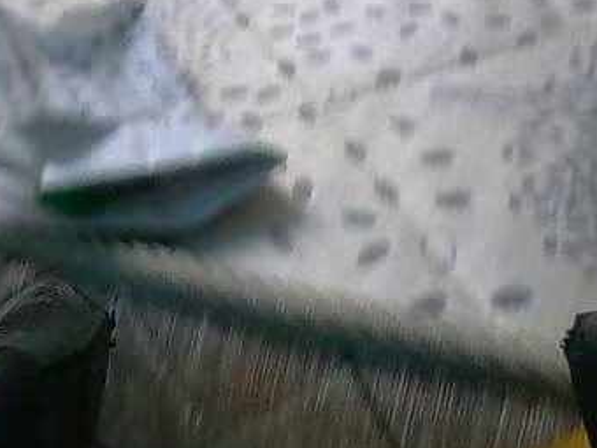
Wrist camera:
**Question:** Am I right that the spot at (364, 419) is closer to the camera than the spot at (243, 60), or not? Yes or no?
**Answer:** yes

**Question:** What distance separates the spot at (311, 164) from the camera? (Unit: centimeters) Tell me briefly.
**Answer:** 19.2 centimeters, roughly.

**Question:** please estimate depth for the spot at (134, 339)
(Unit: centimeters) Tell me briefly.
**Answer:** 16.6 centimeters or so.

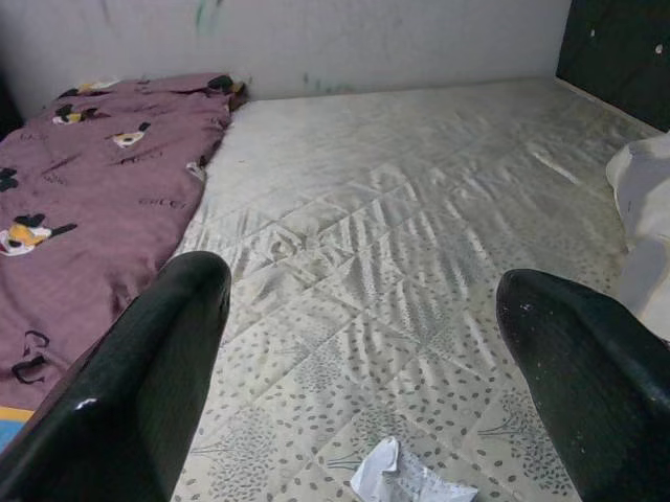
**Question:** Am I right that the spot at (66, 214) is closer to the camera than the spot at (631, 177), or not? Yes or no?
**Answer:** no

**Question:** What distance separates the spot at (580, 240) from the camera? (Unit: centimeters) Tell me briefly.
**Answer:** 69.5 centimeters, roughly.

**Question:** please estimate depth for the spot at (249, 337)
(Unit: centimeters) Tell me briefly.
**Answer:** 56.6 centimeters or so.

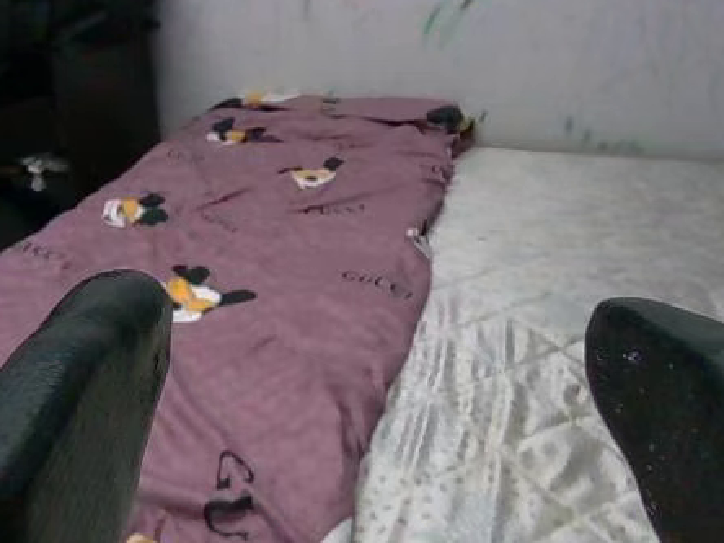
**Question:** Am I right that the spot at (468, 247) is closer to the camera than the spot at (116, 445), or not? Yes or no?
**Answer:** no

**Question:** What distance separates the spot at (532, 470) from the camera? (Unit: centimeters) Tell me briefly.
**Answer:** 59.8 centimeters, roughly.

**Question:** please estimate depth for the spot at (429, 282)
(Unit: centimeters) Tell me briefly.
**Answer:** 90.2 centimeters or so.

